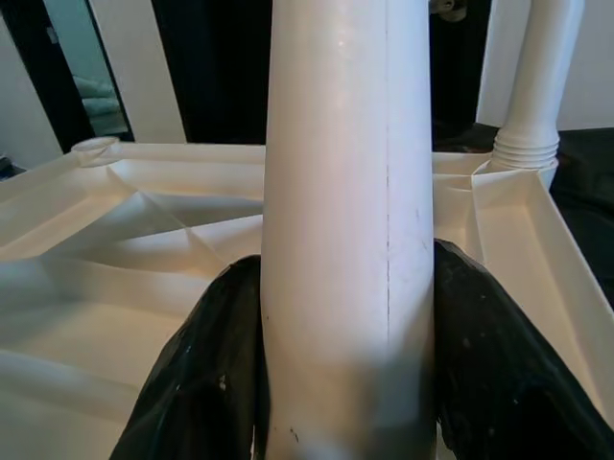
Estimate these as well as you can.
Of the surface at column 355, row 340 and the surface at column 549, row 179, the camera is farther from the surface at column 549, row 179.
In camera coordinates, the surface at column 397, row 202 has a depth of 7 centimeters.
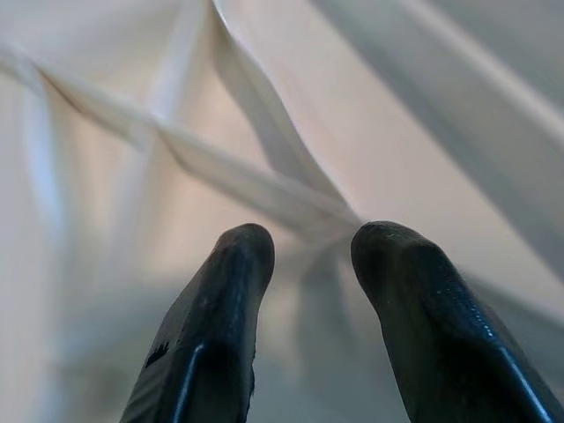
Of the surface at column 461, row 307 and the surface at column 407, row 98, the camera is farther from the surface at column 407, row 98.
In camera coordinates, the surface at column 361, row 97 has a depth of 15 centimeters.
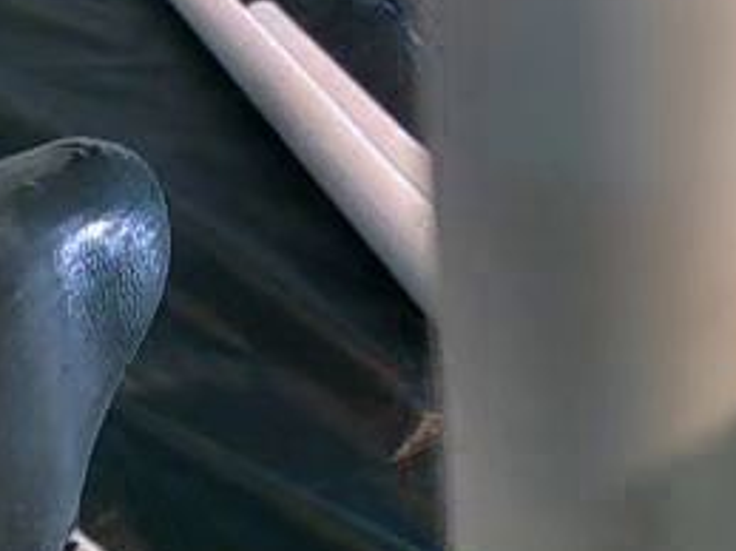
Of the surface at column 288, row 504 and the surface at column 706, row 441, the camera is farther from the surface at column 288, row 504.
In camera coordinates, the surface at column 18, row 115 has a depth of 48 centimeters.
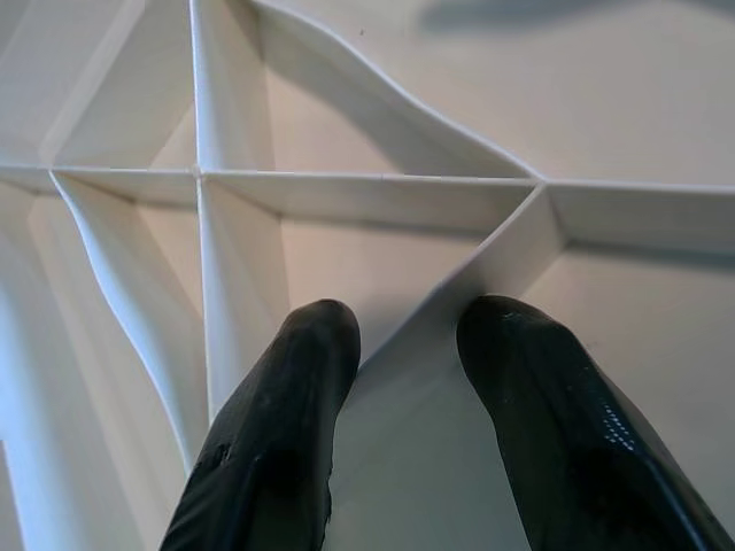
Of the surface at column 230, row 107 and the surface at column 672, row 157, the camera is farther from the surface at column 230, row 107.
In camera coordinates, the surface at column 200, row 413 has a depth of 12 centimeters.
